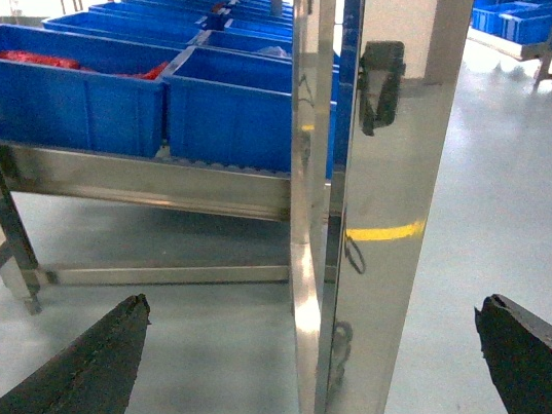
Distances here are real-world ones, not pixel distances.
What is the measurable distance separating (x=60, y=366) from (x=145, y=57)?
113.3cm

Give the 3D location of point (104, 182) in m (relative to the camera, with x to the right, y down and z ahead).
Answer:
(-0.358, -0.051, 0.854)

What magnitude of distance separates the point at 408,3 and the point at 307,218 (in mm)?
632

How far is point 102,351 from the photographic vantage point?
80 mm

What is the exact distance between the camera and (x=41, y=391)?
0.068 meters

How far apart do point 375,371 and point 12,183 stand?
2.847ft

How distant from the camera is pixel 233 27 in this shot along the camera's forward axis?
1777 millimetres

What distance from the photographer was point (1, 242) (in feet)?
2.497

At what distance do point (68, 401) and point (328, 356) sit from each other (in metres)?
0.191

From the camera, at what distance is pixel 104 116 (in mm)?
828

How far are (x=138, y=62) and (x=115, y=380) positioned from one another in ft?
3.723

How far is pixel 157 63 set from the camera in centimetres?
108.7

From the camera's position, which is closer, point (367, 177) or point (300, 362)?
point (367, 177)

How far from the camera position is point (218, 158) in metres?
0.895

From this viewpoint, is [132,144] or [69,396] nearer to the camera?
[69,396]

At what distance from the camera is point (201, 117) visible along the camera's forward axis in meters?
0.842

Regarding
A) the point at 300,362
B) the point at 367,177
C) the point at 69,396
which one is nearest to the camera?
the point at 69,396

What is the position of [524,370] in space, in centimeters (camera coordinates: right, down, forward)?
(5.0, 3.3, 8.2)

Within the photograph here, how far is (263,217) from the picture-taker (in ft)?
2.989

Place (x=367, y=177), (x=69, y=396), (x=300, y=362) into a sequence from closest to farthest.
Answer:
(x=69, y=396) < (x=367, y=177) < (x=300, y=362)

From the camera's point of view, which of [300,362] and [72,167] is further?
[72,167]

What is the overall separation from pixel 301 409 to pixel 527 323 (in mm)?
495

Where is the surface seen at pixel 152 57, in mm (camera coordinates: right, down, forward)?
(-324, -394, 1080)
